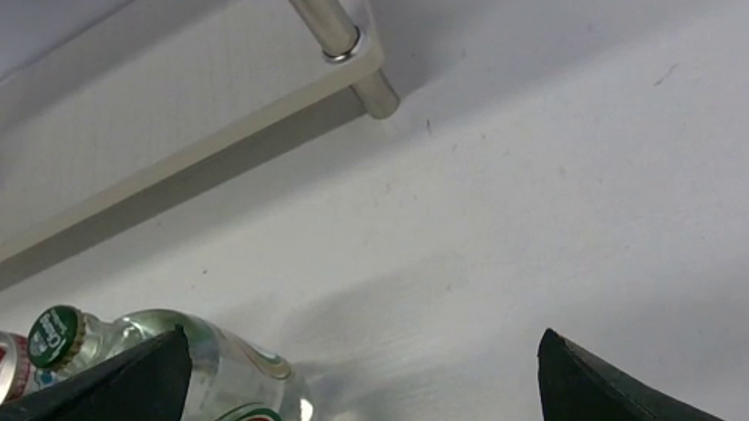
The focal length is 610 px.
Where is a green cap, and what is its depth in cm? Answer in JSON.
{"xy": [56, 333], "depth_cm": 24.1}
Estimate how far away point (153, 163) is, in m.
0.425
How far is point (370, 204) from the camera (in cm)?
41.5
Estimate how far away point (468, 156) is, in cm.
39.7
